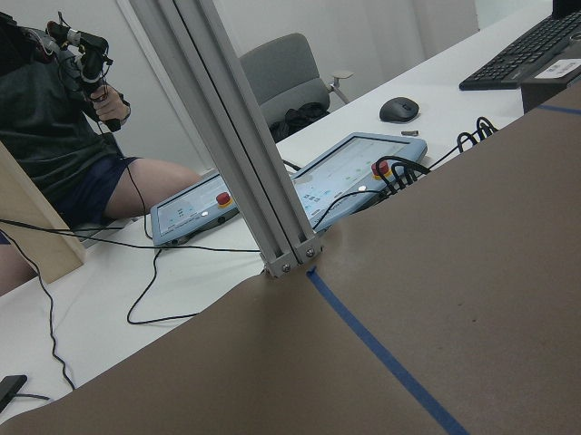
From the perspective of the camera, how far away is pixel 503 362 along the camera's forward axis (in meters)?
0.297

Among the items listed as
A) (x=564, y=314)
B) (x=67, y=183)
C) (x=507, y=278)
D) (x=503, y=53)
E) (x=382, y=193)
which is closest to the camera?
(x=564, y=314)

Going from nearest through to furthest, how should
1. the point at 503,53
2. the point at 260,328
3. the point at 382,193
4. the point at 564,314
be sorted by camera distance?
1. the point at 564,314
2. the point at 260,328
3. the point at 382,193
4. the point at 503,53

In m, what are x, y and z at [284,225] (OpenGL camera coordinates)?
(-0.006, -0.006, -0.450)

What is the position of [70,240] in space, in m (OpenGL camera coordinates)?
(-0.502, -0.049, -0.960)

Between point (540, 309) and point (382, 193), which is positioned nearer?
point (540, 309)

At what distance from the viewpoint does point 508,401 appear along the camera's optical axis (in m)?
0.273

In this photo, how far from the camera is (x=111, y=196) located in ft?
3.588

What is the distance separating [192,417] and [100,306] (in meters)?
0.499

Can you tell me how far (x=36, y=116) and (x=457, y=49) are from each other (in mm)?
1142

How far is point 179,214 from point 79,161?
35.6 centimetres

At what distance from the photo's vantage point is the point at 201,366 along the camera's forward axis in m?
0.407

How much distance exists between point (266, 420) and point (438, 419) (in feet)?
0.424

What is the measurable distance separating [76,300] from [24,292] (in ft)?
0.762

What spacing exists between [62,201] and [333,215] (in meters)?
0.781

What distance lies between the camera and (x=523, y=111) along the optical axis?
0.774 metres

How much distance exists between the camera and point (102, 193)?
1.088 metres

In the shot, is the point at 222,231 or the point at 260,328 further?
the point at 222,231

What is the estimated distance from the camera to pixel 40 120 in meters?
1.026

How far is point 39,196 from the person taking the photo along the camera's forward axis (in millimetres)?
918

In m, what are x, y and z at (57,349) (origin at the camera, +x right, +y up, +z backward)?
(-0.398, -0.223, -0.719)

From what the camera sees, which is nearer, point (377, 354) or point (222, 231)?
point (377, 354)

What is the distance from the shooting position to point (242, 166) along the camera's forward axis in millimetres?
414
